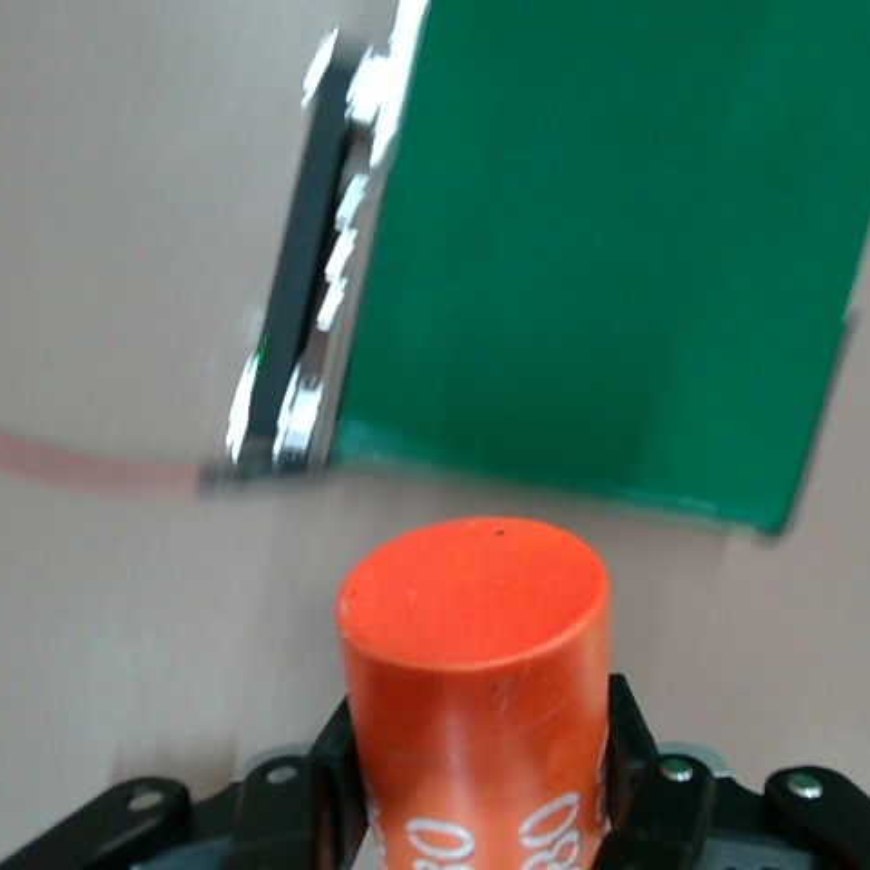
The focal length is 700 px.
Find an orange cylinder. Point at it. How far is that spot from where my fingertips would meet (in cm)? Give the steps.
Where the fingertips would meet: pixel (494, 708), depth ≈ 16.4 cm
Orange cylinder: pixel (473, 620), depth ≈ 11.6 cm
Forward = object depth - fingertip depth = 11.6 - 16.4 = -4.8 cm
Right of the fingertips ≈ 0.0 cm
Down from the fingertips ≈ -3.3 cm
Distance = √(forward² + right² + down²) = √((-4.8)² + 0.0² + (-3.3)²) = 5.8 cm
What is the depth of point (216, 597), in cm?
26.9
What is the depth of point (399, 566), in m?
0.133
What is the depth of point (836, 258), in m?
0.220
